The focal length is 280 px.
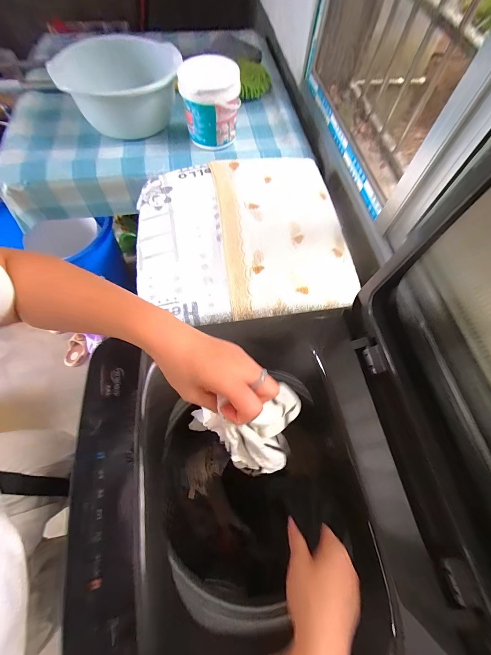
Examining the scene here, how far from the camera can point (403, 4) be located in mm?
837

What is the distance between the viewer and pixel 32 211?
34.56 inches

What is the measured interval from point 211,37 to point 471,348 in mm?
1569

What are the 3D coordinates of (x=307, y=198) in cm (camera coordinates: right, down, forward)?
(15.6, -32.6, 70.6)

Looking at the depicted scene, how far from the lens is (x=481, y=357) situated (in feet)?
1.90

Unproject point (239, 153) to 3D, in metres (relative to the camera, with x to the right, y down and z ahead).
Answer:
(-0.019, -0.584, 0.935)

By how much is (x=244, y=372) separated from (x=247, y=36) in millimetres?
1610

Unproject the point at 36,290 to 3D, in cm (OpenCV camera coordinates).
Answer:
(-23.2, -4.1, 31.1)

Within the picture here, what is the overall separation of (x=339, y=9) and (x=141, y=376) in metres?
1.16

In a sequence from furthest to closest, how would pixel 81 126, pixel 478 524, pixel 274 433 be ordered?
pixel 81 126, pixel 478 524, pixel 274 433

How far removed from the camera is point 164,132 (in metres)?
0.94

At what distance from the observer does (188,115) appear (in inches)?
33.19

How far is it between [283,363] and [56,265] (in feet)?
1.24

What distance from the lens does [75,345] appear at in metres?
1.38

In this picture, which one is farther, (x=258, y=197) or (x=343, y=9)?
(x=343, y=9)

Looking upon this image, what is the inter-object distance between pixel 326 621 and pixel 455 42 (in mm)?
1118

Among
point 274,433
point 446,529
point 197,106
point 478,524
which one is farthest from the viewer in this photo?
point 197,106

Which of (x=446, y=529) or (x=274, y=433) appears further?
(x=446, y=529)

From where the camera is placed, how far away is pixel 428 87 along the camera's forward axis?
2.455 feet

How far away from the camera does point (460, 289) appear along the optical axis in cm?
58.5

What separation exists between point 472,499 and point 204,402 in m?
0.62

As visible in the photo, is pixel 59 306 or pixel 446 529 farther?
pixel 446 529

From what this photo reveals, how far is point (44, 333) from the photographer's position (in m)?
1.49
